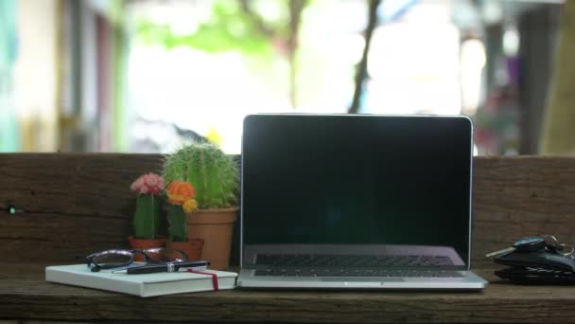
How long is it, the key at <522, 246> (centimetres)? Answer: 7.9 cm
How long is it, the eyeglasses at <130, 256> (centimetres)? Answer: 13.2 cm
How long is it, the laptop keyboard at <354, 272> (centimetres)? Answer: 26.7 cm
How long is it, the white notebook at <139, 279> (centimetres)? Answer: 22.9 cm
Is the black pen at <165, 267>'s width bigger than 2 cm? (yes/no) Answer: no
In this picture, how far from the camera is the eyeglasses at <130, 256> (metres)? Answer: 1.598 m
